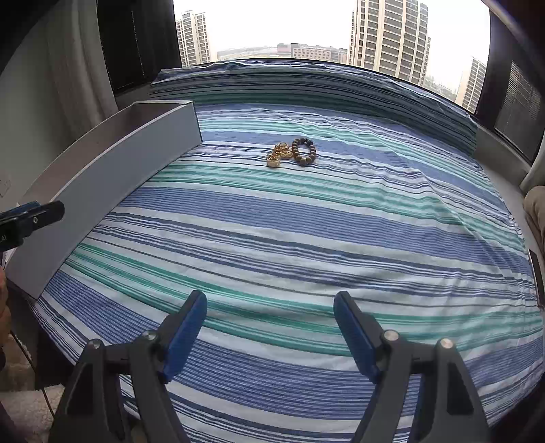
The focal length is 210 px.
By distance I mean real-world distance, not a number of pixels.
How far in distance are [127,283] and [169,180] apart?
19.6cm

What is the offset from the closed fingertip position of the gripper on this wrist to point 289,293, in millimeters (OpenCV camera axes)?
(19, 24, 83)

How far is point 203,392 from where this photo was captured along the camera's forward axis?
0.15 metres

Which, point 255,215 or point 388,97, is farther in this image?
point 388,97

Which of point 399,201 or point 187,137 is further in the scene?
point 187,137

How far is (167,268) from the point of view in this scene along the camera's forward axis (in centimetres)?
23.1

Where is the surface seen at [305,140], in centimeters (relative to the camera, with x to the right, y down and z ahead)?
(7.2, -19.0, 38.5)

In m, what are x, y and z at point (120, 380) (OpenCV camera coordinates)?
(-0.165, 0.160, 0.144)

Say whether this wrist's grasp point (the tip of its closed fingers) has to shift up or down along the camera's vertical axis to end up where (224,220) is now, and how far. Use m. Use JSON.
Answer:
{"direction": "up", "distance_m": 0.055}

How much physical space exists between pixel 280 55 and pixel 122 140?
64.8cm

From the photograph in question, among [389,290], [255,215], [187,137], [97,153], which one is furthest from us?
[97,153]

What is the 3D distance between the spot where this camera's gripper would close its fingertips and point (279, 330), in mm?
82

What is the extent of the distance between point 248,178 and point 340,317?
0.27 meters

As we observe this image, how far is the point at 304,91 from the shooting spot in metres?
0.51

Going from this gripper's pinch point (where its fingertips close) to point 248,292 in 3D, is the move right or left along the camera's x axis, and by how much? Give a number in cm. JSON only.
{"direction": "left", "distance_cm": 2.4}

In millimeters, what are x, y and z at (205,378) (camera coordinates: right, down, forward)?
(-61, 136, 159)

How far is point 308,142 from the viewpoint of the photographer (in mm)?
375

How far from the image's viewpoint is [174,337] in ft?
0.24

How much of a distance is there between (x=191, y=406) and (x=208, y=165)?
1.180 ft

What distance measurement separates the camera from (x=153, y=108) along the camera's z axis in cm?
38.9

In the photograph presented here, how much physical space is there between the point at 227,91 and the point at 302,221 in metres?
0.55

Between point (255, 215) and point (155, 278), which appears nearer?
point (155, 278)

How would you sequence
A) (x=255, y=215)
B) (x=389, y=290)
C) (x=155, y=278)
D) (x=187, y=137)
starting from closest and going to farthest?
1. (x=389, y=290)
2. (x=155, y=278)
3. (x=255, y=215)
4. (x=187, y=137)

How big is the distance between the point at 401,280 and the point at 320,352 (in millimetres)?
128

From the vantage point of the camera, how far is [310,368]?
0.537ft

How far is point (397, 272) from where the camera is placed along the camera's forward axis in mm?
216

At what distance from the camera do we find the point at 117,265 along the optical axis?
0.23 m
